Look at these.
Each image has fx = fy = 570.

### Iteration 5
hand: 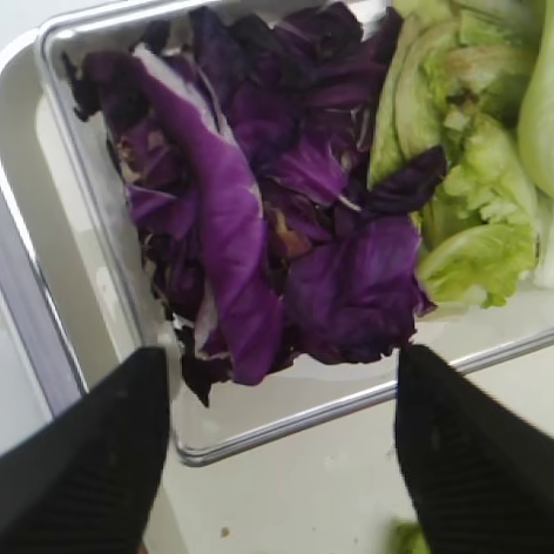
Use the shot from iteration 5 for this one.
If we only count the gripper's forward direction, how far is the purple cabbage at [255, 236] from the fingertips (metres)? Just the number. 0.064

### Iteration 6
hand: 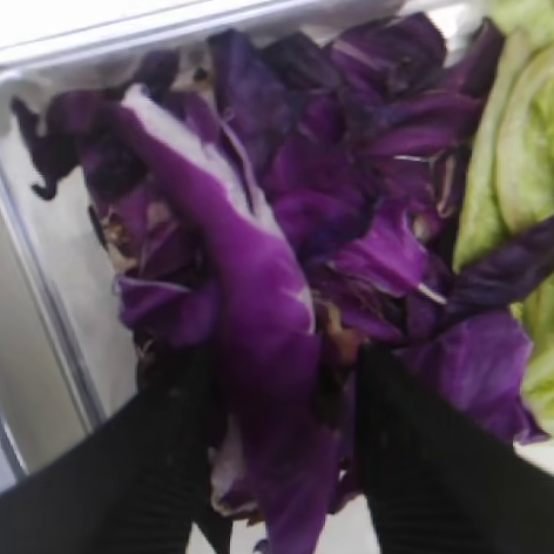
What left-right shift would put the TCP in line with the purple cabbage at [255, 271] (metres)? left 0.006
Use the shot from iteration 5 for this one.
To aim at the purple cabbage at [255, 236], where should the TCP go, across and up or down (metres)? left 0.008, then up 0.011
